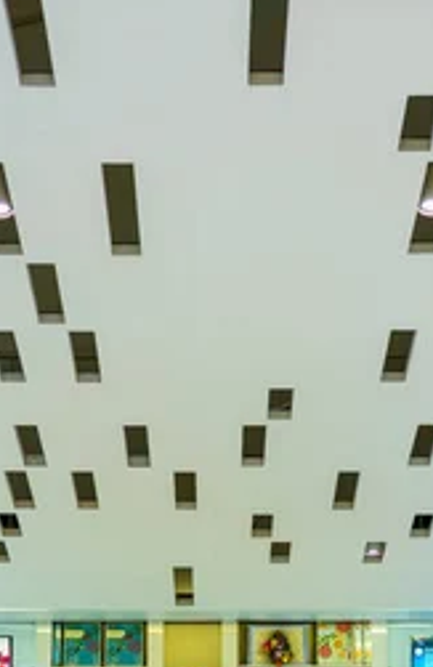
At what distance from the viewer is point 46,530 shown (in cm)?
1022

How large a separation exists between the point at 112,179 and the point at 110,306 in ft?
2.16

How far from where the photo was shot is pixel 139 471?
957 centimetres

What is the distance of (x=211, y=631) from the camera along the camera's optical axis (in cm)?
1266

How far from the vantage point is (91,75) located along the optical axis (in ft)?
22.3

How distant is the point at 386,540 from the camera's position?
10428 millimetres

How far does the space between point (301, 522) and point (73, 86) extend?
421 cm

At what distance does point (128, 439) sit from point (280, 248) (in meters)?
2.31

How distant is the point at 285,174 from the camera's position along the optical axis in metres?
7.32

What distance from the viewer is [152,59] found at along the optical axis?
22.1 ft

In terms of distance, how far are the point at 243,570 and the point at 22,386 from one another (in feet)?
9.13

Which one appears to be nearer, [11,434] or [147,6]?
[147,6]

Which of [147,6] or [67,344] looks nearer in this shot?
[147,6]

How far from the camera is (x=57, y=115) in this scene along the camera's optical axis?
276 inches

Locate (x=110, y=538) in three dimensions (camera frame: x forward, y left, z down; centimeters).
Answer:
(1039, 71, 138)

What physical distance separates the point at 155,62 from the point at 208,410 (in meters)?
2.72

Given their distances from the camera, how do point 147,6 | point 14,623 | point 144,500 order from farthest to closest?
point 14,623, point 144,500, point 147,6

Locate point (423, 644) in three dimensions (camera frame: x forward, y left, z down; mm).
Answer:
(12659, -1702, 2548)

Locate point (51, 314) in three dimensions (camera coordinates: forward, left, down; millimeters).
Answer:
(8332, 881, -98)

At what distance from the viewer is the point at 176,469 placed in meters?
9.52

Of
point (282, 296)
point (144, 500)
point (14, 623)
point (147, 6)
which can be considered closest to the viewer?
point (147, 6)

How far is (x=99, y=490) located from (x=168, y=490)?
0.44m

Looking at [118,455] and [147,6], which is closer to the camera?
[147,6]
